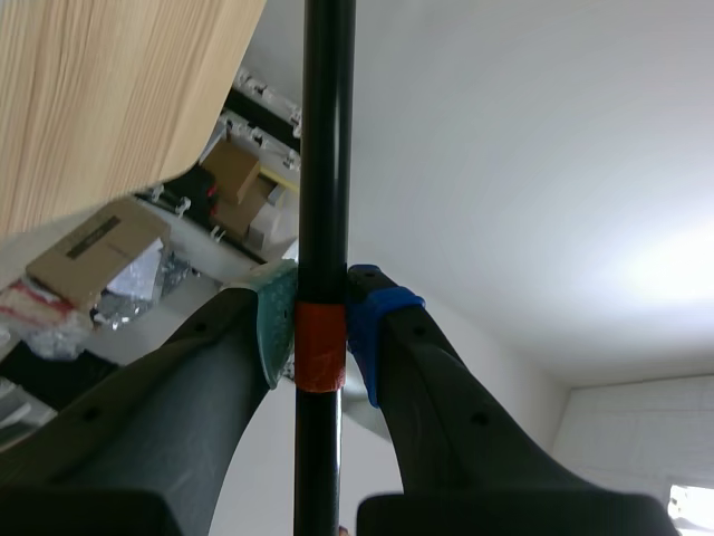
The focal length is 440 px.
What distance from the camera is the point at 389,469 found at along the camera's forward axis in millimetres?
2232

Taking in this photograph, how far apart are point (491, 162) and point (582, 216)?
0.36 meters

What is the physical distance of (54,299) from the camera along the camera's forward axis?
156.0 centimetres

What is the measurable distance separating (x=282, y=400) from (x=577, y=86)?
1.76 m

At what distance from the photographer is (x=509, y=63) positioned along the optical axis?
1160 mm

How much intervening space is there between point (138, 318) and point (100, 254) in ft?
1.52

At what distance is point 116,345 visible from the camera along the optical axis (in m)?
1.93

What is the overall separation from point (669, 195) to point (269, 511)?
202.5 centimetres

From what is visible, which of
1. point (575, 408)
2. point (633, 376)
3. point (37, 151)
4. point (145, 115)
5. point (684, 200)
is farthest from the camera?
point (575, 408)

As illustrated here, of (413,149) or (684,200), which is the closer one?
(684,200)

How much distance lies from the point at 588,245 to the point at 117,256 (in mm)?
1770

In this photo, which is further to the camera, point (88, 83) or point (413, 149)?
point (413, 149)

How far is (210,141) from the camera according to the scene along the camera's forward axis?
198.9cm

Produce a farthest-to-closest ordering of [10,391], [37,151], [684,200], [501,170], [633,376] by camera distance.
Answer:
[633,376] > [10,391] > [501,170] > [684,200] > [37,151]

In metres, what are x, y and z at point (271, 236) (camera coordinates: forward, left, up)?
(2.310, 0.488, 0.156)

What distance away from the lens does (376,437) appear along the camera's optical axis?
2276mm

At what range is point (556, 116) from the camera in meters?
1.23

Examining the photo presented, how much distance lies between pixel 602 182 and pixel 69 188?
1.41 meters

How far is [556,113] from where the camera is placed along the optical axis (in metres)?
1.22

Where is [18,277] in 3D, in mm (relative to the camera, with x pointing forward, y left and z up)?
(1499, 1204, -41)

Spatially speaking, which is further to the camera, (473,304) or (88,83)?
(473,304)

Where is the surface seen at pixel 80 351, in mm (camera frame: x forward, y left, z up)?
(1666, 1094, -330)

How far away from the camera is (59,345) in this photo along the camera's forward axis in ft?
5.25
